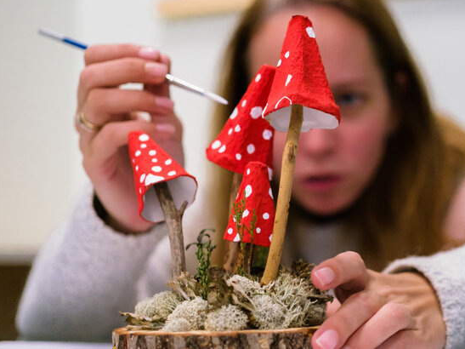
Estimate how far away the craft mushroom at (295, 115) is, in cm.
35.6
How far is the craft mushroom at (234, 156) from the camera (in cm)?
38.9
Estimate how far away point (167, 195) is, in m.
0.383
